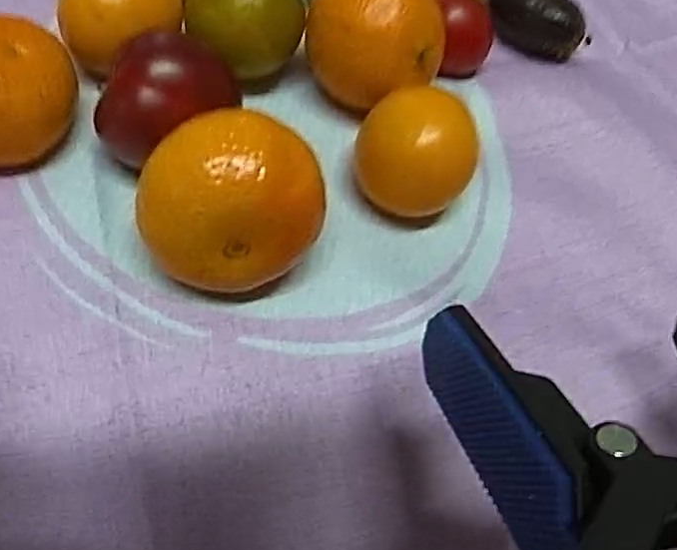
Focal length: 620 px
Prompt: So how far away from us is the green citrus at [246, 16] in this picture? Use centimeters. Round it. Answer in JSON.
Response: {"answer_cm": 16}

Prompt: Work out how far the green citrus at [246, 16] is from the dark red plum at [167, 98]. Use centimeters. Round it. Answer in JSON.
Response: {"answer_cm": 4}

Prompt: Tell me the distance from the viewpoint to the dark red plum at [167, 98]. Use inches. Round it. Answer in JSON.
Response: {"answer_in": 6}

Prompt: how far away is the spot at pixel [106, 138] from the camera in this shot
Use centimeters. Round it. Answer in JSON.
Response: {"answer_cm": 15}

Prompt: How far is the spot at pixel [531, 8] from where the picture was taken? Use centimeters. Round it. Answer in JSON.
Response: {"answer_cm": 21}

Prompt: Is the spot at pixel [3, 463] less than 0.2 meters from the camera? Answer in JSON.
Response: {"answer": true}

